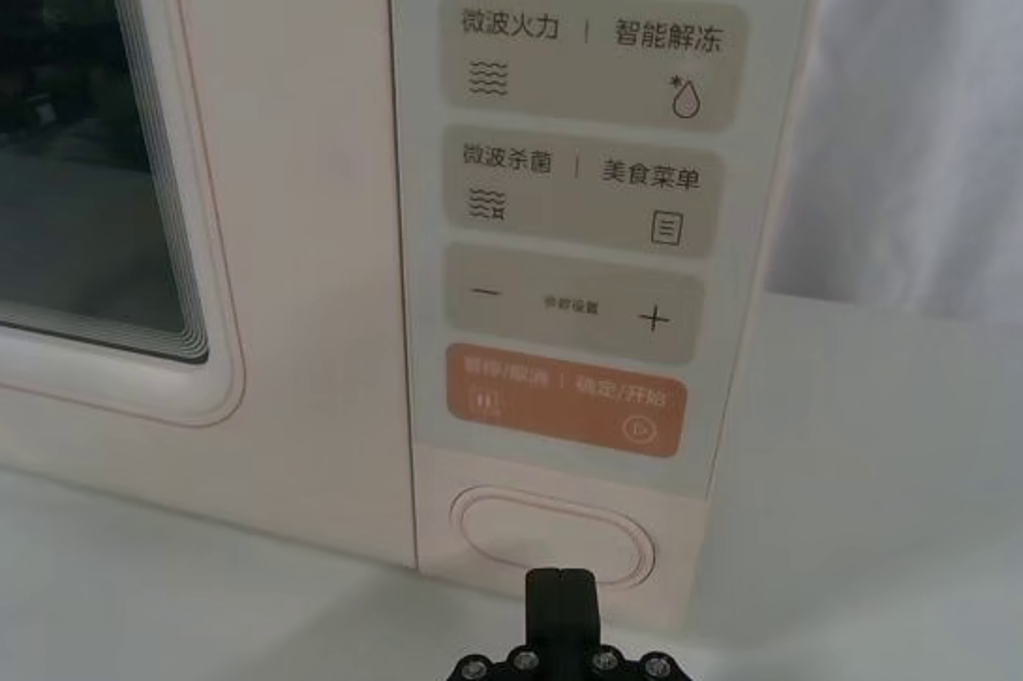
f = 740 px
Input: How long does the orange key at [567, 400] measure from end to end, in cm? Digits only.
Output: 5.8
Input: What depth would a depth sensor at the camera report for the orange key at [567, 400], in cm? Digits only.
Output: 18.0
